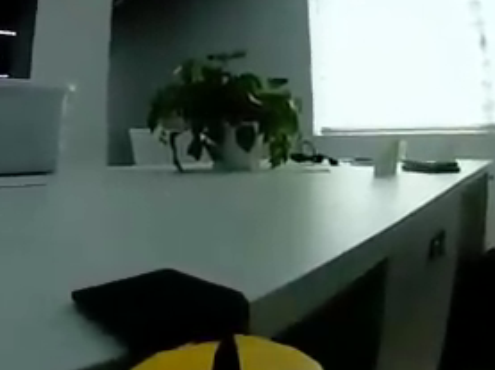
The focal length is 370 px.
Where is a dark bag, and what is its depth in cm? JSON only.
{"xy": [490, 311], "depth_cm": 100.9}
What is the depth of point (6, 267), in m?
0.175
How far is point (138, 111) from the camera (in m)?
4.381
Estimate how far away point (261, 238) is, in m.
0.249
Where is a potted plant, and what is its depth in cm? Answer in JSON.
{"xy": [227, 109], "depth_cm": 98.3}
